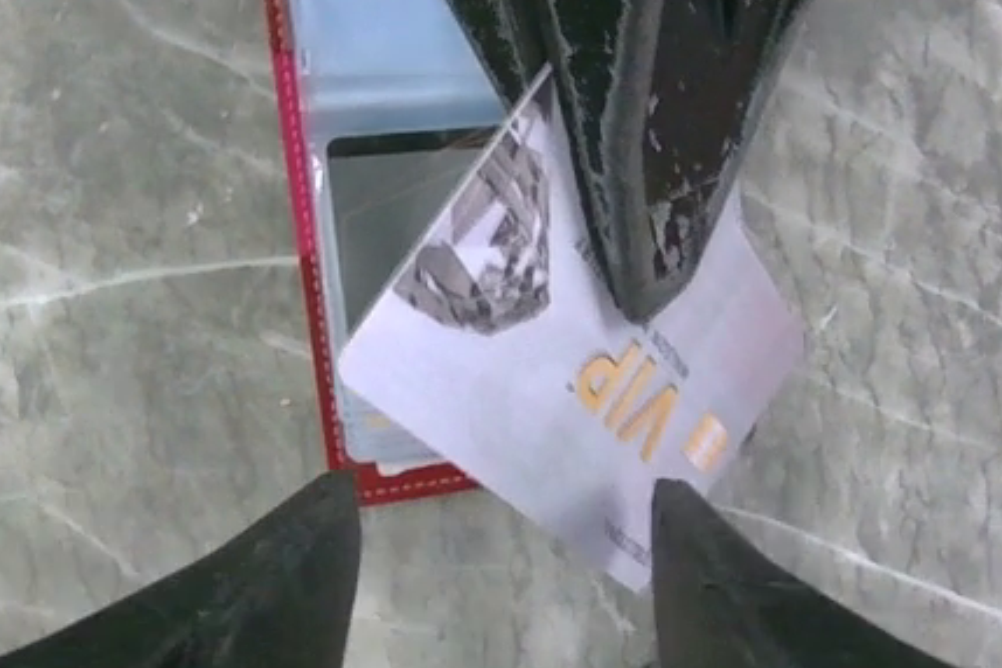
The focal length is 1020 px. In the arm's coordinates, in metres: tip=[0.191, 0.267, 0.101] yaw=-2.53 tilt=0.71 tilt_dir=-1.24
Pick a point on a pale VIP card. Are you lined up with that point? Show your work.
Pale VIP card: at (594, 388)
Going straight down, the gripper lands at: (425, 378)
Error right in the image ≈ 0.012 m
Error up in the image ≈ 0.017 m
Image right, in the arm's axes = (cos(yaw), sin(yaw)) = (cos(-2.53), sin(-2.53)) = (-0.819, -0.574)
Image up, in the arm's axes = (-sin(yaw), cos(yaw)) = (0.574, -0.819)
Move = error right × image right + error up × image up = 0.012 × (-0.819, -0.574) + 0.017 × (0.574, -0.819) = (0.000, -0.021) m
Goal = tip + move = (0.191, 0.267) + (0.000, -0.021) = (0.191, 0.246) m
Length of the move = √(0.000² + (-0.021)²) = 0.021 m
Lined up (within 0.02 m)? 0.021 ≥ 0.02, so no
